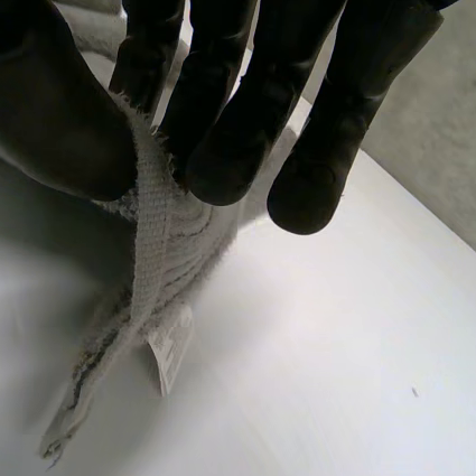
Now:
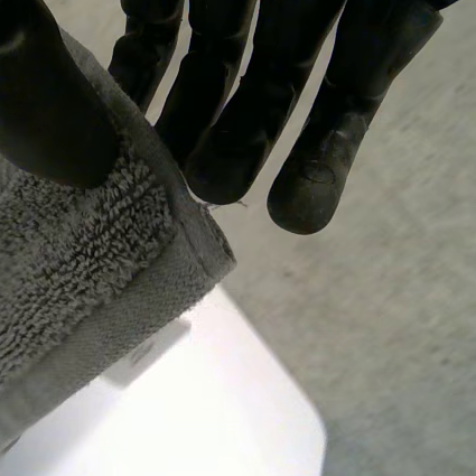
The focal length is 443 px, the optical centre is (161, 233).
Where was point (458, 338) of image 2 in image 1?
out of view
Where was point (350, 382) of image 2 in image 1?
out of view
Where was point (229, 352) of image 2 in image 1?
out of view
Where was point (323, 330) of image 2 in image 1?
out of view
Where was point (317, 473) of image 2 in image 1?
out of view
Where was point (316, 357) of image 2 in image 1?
out of view
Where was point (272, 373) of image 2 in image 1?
out of view
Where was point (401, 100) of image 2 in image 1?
out of view
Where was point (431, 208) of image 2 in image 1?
out of view
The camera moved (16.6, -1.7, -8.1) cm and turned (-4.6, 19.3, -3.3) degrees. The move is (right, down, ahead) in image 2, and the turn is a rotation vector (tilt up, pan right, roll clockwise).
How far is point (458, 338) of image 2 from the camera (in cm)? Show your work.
Match in image 1: out of view, so can't triangulate
Depth by eye ~ 62.3 cm
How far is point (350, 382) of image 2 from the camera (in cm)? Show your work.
Match in image 1: out of view, so can't triangulate
Depth by eye ~ 70.1 cm
